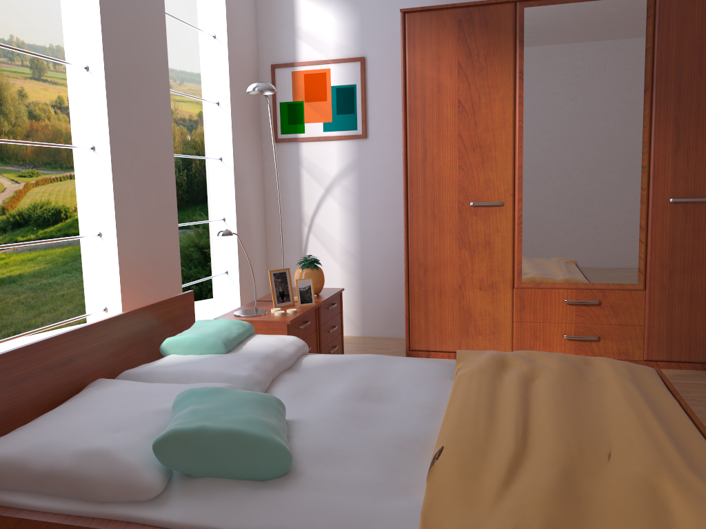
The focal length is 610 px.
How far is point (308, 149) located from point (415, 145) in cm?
92

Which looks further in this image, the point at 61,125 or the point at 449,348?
the point at 61,125

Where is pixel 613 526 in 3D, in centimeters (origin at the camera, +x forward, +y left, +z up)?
(123, -52, -53)

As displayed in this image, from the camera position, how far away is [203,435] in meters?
1.46

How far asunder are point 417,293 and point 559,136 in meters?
1.17

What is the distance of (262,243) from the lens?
4.21 meters

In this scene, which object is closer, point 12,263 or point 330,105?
point 330,105

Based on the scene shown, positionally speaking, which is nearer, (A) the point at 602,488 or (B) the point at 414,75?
(A) the point at 602,488

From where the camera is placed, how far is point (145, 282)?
2.88 metres

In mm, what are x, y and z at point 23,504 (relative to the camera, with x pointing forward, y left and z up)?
(1439, 775, -565)

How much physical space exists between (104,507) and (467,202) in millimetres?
2546

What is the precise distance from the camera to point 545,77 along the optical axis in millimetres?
3254

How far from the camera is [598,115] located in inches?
126

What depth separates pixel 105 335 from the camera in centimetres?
222

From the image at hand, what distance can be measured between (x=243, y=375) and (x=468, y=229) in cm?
182

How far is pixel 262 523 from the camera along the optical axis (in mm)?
1311

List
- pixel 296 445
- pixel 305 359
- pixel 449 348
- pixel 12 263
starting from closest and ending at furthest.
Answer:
pixel 296 445 < pixel 305 359 < pixel 449 348 < pixel 12 263

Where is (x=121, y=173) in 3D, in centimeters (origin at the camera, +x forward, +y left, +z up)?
(270, 102, 40)

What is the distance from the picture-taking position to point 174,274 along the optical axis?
3125 mm

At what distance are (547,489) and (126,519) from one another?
937 millimetres

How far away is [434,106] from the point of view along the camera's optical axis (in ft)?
11.2

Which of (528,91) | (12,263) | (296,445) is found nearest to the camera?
(296,445)

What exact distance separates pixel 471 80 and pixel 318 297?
57.2 inches
